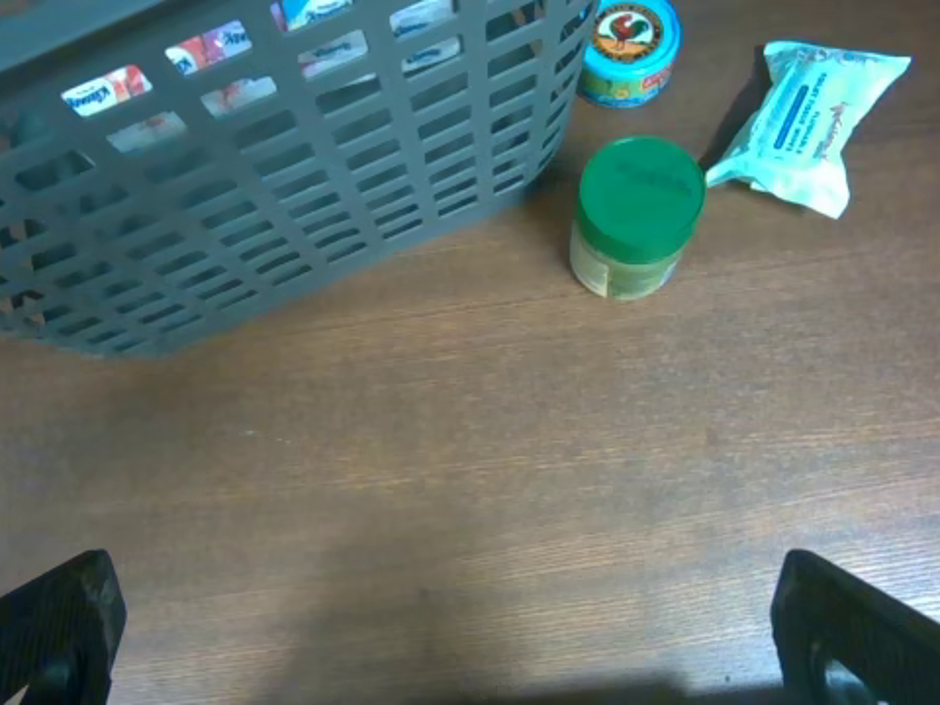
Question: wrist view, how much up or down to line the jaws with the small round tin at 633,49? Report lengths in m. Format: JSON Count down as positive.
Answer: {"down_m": -0.078}

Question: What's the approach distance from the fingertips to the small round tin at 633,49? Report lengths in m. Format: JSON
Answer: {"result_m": 0.399}

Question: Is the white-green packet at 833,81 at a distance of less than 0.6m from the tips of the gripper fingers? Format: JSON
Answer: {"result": true}

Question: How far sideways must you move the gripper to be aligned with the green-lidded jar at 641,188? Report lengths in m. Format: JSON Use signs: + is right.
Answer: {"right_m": 0.100}

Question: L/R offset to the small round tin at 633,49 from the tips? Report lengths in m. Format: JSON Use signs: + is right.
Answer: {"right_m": 0.120}

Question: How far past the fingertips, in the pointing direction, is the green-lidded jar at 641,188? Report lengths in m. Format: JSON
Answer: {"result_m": 0.273}

